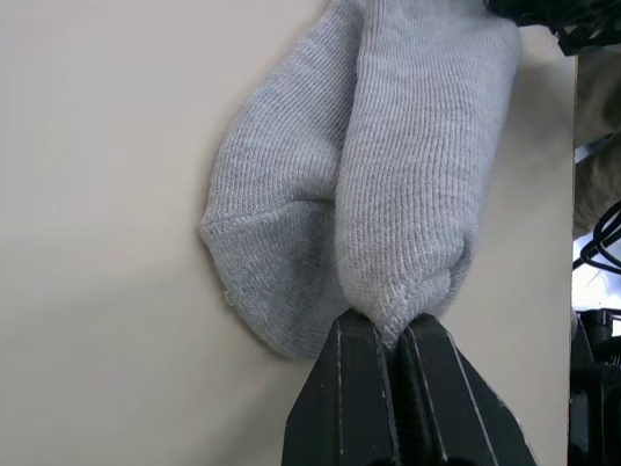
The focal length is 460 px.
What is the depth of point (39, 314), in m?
0.086
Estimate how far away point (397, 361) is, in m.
0.075
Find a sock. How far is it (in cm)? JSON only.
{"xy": [437, 58], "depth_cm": 13.7}
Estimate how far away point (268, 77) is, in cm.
13.7
